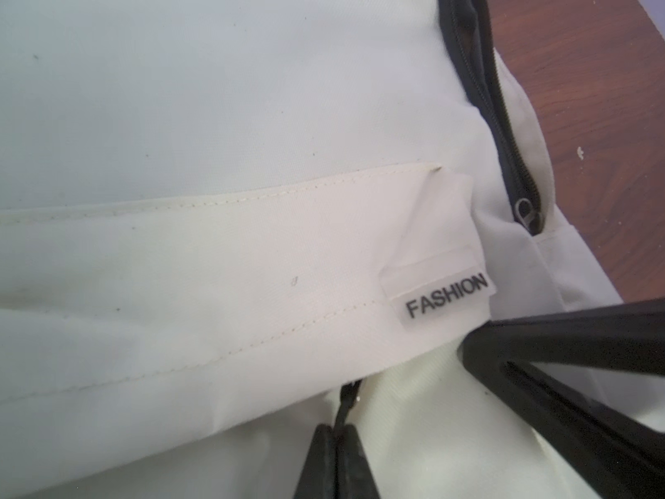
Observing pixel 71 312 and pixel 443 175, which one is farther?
pixel 443 175

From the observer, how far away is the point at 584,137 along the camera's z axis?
0.733 feet

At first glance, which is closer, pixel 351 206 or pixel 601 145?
pixel 351 206

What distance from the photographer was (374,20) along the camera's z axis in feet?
0.473

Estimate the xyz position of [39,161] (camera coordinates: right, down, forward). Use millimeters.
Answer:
(-92, -26, 87)

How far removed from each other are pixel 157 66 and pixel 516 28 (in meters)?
0.271

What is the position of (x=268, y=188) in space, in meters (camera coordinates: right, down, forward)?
(-0.023, -0.020, 0.100)

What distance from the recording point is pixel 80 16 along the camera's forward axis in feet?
0.337

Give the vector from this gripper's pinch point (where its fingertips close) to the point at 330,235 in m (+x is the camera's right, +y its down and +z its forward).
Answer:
(0.000, -0.057, 0.005)

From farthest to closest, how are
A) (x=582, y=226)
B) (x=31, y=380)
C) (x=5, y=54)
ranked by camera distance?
(x=582, y=226)
(x=5, y=54)
(x=31, y=380)

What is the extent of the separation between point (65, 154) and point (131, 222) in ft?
0.106

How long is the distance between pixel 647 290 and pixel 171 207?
29.8cm

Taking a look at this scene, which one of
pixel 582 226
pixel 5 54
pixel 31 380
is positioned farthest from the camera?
pixel 582 226

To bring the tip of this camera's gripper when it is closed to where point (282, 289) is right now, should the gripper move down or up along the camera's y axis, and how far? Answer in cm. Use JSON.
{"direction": "up", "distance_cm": 4.0}

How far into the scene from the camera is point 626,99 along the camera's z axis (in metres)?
0.256

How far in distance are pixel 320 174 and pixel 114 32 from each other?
0.300ft

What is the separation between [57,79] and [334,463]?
145 millimetres

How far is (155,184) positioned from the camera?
9.2 cm

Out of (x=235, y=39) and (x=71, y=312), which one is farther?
(x=235, y=39)

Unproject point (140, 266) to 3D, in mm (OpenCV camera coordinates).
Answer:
(-58, 5, 83)

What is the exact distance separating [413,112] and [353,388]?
11.6 cm

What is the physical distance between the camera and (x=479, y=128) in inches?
5.54

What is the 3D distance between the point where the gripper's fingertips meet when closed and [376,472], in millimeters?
36

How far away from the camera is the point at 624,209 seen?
21.4cm

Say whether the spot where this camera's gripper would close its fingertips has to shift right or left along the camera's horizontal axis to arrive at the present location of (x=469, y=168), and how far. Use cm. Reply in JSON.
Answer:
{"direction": "right", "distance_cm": 6.4}

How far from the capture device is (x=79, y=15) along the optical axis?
0.103 metres

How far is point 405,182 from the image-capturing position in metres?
0.112
